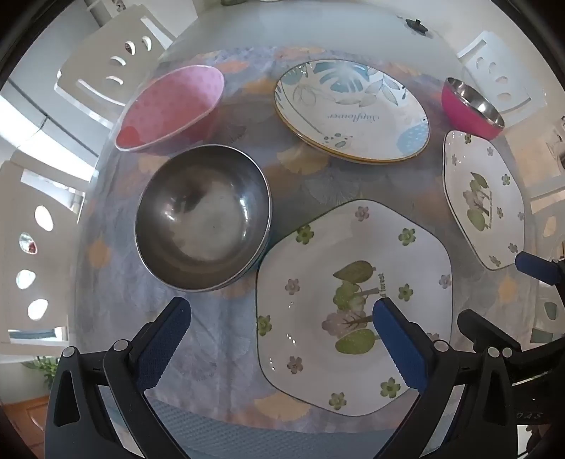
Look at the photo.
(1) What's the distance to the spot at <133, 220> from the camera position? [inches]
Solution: 8.6in
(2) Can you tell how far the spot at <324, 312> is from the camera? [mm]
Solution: 185mm
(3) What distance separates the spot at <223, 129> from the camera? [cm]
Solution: 24.0cm
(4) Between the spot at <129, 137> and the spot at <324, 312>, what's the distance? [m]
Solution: 0.288m
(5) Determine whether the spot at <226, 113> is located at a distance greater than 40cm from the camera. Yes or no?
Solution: no
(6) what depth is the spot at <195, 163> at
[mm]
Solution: 177mm
